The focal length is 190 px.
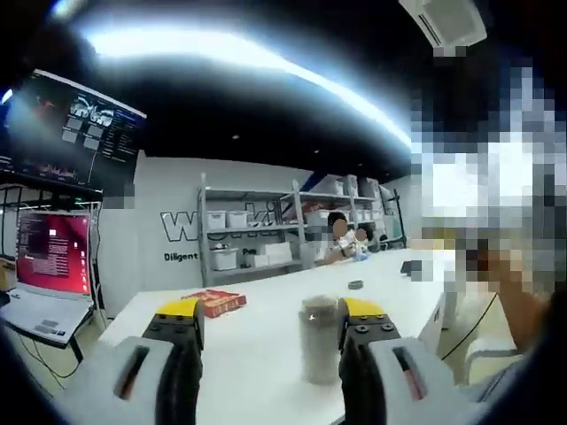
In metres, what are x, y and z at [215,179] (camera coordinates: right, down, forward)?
(-1.057, -0.593, 3.039)

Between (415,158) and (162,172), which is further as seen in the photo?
(415,158)

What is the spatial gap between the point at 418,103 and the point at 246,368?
11.012 feet

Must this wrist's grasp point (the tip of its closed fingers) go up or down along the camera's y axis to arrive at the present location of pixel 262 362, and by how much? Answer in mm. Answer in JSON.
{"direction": "down", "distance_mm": 278}

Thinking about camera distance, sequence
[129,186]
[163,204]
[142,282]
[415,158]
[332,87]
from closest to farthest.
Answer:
[129,186] < [332,87] < [142,282] < [163,204] < [415,158]

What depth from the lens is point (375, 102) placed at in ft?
6.622

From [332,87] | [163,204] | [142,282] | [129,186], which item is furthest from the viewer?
[163,204]

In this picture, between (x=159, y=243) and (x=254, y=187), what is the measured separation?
1.939m

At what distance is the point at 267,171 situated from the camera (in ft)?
11.845

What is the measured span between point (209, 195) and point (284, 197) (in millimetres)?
1321

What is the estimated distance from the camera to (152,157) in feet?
8.140

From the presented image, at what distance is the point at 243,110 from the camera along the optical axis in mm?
2161

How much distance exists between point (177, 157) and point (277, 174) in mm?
1969

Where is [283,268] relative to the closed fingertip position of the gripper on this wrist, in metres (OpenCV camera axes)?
(0.116, 0.939, 3.167)

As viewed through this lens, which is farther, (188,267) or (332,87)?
(188,267)

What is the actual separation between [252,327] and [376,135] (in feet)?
11.638

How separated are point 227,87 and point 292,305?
7.208ft

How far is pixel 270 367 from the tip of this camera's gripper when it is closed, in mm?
323

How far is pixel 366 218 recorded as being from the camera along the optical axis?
3911 mm

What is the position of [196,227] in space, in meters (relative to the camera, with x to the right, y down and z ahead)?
(-1.274, 0.218, 2.733)

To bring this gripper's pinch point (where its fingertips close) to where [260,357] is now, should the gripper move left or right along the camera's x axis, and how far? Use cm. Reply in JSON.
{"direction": "left", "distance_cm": 3.8}

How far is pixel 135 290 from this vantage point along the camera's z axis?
1.926 metres

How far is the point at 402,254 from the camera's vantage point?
1.348m

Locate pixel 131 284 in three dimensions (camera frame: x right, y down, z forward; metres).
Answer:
(-2.062, 0.997, 1.897)

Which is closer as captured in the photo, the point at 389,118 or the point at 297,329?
the point at 297,329

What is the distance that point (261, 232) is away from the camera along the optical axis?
3.271 metres

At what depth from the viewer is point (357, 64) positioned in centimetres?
142.0
